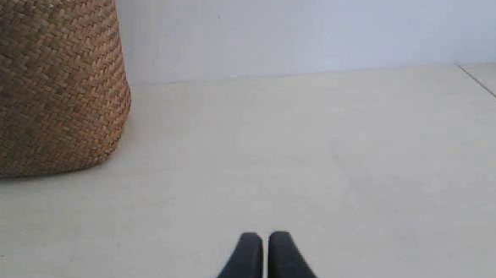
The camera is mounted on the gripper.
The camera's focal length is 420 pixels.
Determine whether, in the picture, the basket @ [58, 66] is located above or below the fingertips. Above.
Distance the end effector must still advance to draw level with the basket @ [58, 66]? 12.3 in.
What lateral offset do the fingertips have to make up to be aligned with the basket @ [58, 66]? 7.9 in to the left.
